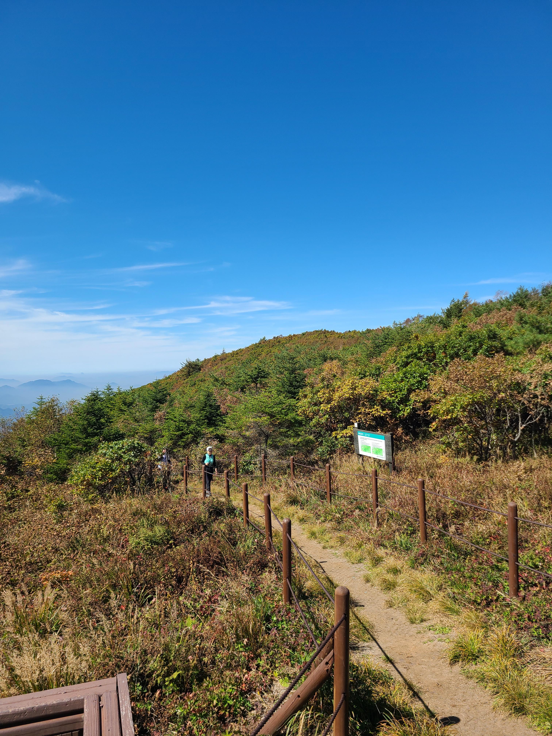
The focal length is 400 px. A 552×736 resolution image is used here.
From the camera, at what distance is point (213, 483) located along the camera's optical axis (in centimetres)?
1383

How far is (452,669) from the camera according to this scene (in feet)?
14.0

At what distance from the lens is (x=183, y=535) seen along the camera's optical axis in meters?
6.75

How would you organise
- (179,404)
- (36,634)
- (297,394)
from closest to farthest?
(36,634) → (297,394) → (179,404)

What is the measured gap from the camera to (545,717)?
3457mm

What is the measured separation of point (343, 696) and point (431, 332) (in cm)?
1799

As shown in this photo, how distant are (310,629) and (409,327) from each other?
23.9 metres

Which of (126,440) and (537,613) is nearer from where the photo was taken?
(537,613)

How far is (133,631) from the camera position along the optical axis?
4.32 m

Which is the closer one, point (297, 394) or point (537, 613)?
point (537, 613)

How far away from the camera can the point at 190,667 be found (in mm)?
3922

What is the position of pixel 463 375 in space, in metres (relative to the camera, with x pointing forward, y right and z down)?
(9.38, 4.40, 0.18)

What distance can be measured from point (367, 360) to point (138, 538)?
1800 centimetres

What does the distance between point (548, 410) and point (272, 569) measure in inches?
287

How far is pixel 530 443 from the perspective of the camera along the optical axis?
9.38 m

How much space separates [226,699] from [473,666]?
263cm

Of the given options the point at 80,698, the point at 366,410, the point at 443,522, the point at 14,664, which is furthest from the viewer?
the point at 366,410

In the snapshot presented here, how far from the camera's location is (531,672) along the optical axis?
12.8 feet

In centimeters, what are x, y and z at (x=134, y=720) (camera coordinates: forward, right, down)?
(350, -124, 309)

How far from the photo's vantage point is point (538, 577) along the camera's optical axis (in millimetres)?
4984

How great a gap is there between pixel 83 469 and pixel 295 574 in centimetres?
692

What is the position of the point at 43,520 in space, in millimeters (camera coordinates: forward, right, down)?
(7723, -4498, 2948)

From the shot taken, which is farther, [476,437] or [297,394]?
[297,394]
